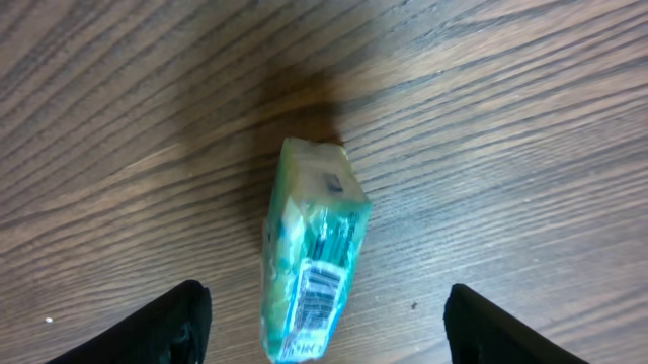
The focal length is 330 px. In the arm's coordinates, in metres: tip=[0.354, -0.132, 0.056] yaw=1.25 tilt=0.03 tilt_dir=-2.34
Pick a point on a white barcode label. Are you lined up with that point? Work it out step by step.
White barcode label: at (322, 276)
Spot straight below the gripper: (322, 276)
Gap right in the picture ≈ 0.000 m
Gap up in the picture ≈ 0.000 m
Picture right, in the arm's axes = (cos(yaw), sin(yaw)) = (cos(1.25), sin(1.25)) = (0.315, 0.949)
Picture up, in the arm's axes = (-sin(yaw), cos(yaw)) = (-0.949, 0.315)
Move = gap right · picture right + gap up · picture up = 0.000 · (0.315, 0.949) + 0.000 · (-0.949, 0.315) = (0.000, 0.000) m
Target = tip + move = (0.354, -0.132) + (0.000, 0.000) = (0.354, -0.132) m
Length of the move = √(0.000² + 0.000²) = 0.000 m
Lined up (within 0.02 m)? 0.000 < 0.02, so yes
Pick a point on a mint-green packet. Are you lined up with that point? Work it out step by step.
Mint-green packet: at (320, 205)
Spot straight below the gripper: (322, 276)
Gap right in the picture ≈ -0.001 m
Gap up in the picture ≈ 0.025 m
Picture right, in the arm's axes = (cos(yaw), sin(yaw)) = (cos(1.25), sin(1.25)) = (0.315, 0.949)
Picture up, in the arm's axes = (-sin(yaw), cos(yaw)) = (-0.949, 0.315)
Move = gap right · picture right + gap up · picture up = -0.001 · (0.315, 0.949) + 0.025 · (-0.949, 0.315) = (-0.024, 0.007) m
Target = tip + move = (0.354, -0.132) + (-0.024, 0.007) = (0.330, -0.125) m
Length of the move = √((-0.024)² + 0.007²) = 0.025 m
Lined up (within 0.02 m)? 0.025 ≥ 0.02, so no
